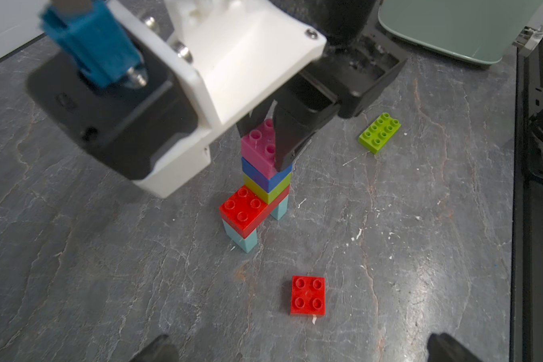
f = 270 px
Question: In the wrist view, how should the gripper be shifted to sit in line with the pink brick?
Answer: You'd go 1.3 inches left and 0.9 inches up.

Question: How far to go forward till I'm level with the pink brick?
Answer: Roughly 5.1 inches.

